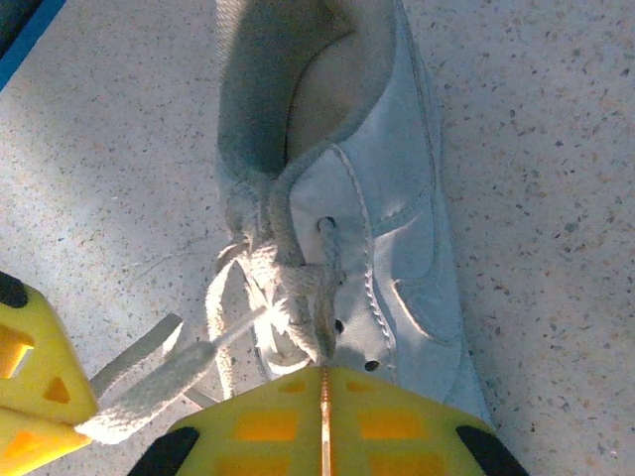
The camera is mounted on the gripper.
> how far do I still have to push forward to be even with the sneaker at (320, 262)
0.013 meters
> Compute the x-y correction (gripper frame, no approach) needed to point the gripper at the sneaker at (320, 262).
0.001 meters to the left and 0.027 meters up
